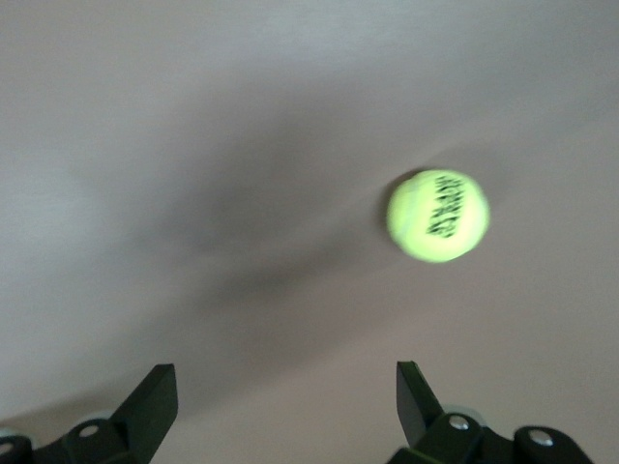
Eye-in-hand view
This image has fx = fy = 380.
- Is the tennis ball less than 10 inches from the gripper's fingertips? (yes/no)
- yes
